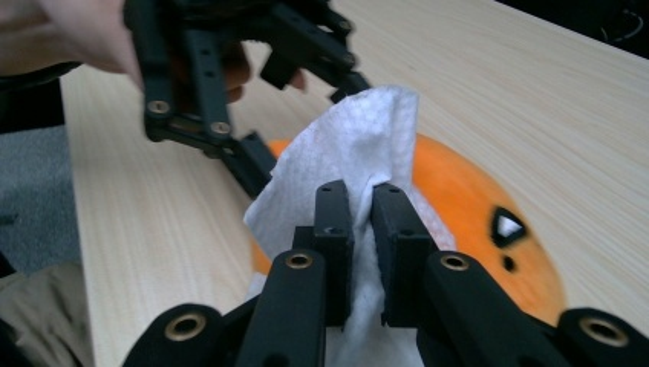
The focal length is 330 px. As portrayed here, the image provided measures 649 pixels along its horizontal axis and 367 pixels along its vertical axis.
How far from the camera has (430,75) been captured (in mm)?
365

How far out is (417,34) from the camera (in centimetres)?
43.7

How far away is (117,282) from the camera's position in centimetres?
20.1

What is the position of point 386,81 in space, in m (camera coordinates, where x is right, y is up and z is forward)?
(0.067, 0.109, 0.356)

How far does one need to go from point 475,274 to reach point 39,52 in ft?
0.830

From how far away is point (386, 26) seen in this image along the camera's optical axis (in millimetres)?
455

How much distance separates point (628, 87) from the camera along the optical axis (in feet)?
1.145

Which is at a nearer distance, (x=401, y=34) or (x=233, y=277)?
(x=233, y=277)

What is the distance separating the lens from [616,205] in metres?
0.241

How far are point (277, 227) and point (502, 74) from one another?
1.181ft

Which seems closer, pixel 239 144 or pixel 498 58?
pixel 239 144

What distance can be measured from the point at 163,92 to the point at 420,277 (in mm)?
112

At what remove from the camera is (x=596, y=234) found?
0.224 meters

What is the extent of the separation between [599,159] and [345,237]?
11.96 inches

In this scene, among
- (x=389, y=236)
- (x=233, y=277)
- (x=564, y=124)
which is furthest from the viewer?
(x=564, y=124)

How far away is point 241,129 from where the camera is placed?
302mm

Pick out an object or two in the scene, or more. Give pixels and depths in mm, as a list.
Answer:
- white wipe [360,153]: 102 mm

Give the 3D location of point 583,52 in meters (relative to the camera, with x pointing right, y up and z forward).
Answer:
(0.317, 0.160, 0.403)
